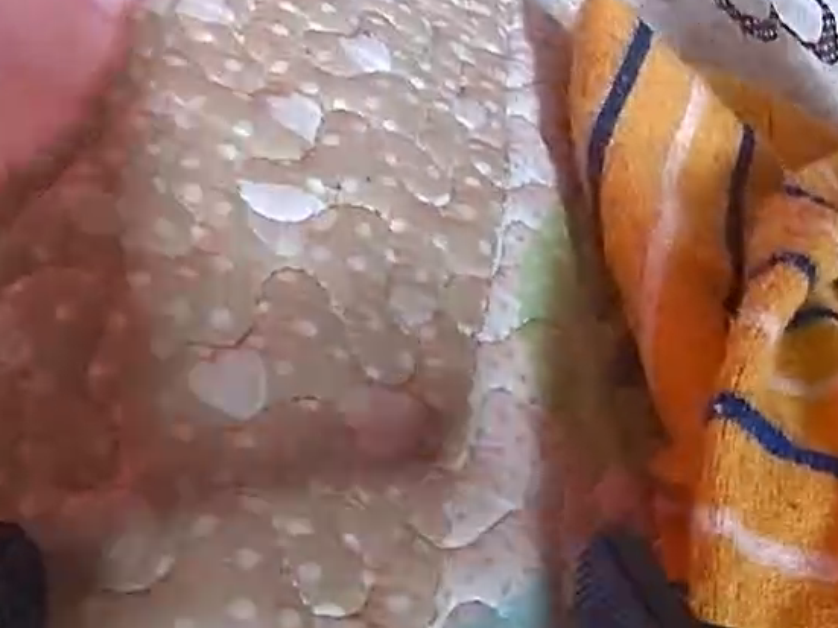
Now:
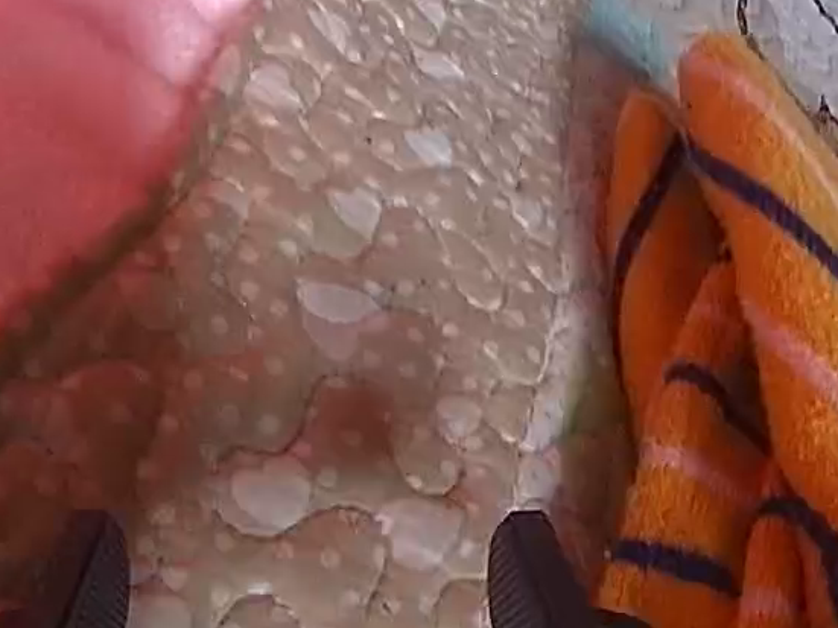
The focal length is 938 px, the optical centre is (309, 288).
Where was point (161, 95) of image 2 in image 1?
[96, 21]
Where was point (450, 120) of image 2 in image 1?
[388, 31]
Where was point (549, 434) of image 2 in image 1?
[508, 324]
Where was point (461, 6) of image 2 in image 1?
out of view
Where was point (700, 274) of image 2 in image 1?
hidden
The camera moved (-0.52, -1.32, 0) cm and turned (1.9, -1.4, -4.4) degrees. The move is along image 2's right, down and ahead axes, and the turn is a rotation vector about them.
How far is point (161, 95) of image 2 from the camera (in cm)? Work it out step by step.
Same point in image 1: (96, 21)
Lens distortion: too large to triangulate
Depth ≈ 20.1 cm
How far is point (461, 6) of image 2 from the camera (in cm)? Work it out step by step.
Same point in image 1: out of view, so can't triangulate
Depth ≈ 27.1 cm
